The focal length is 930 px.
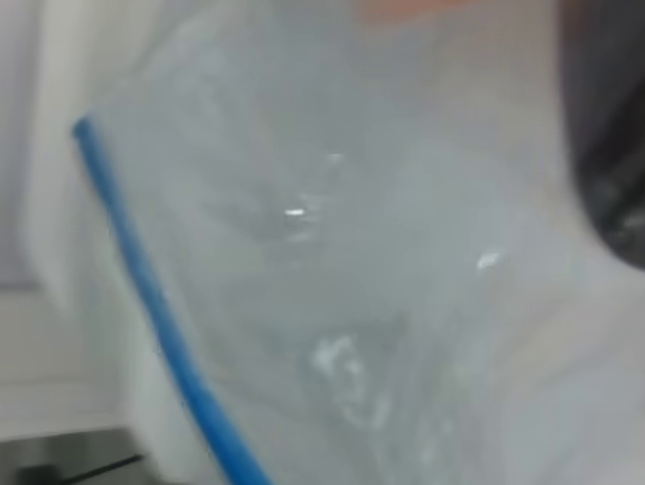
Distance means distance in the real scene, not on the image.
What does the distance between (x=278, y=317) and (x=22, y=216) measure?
518 mm

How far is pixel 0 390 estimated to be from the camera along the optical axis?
1377 millimetres

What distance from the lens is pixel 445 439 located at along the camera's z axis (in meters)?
0.331

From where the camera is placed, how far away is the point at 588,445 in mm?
278

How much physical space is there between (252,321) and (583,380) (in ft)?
0.625

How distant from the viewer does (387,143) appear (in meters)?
0.369

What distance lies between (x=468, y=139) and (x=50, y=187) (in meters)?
0.542

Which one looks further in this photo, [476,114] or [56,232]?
[56,232]

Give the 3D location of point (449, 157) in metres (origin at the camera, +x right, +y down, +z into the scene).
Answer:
(0.046, -0.030, 0.338)

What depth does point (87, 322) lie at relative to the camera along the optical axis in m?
0.694

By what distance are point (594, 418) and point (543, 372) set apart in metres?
0.025

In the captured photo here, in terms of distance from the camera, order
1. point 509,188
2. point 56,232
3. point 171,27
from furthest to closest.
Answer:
point 56,232 > point 171,27 > point 509,188

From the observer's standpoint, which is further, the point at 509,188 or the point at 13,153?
the point at 13,153

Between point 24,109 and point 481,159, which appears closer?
point 481,159

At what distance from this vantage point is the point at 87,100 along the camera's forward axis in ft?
2.306

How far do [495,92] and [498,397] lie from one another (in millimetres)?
102

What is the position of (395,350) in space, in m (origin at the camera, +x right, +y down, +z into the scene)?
(0.028, 0.042, 0.359)

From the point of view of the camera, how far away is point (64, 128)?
759 mm

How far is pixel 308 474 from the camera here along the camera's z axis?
392mm

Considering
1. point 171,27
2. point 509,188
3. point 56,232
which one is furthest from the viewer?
point 56,232

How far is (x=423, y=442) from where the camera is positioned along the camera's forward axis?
0.341m

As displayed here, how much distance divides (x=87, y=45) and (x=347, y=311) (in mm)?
409

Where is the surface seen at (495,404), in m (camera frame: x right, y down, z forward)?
(0.058, 0.054, 0.312)
